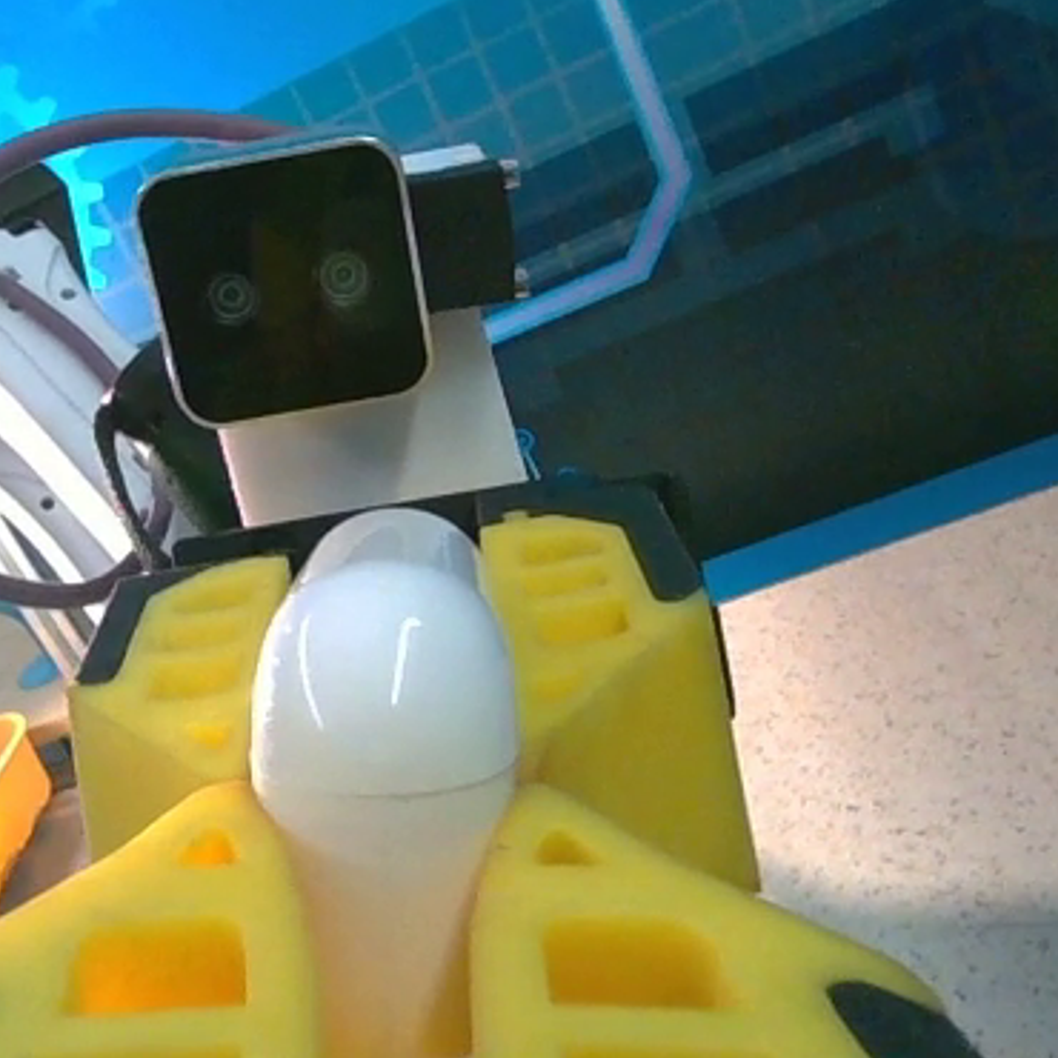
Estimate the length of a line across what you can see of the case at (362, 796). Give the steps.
Actual size ≈ 1.9 cm
Edges: (256, 791), (507, 805)
Size in pixels = √((507 - 256)² + (805 - 791)²) = 251 px
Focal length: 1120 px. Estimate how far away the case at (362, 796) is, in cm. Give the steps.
Distance = focal length · actual size / size in pixels = 1120 · 1.9 / 251 = 8.5 cm
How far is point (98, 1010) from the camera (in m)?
0.068
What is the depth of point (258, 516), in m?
0.202
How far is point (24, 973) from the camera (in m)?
0.064
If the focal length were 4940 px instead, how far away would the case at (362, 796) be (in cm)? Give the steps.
Distance = focal length · actual size / size in pixels = 4940 · 1.9 / 251 = 37.4 cm
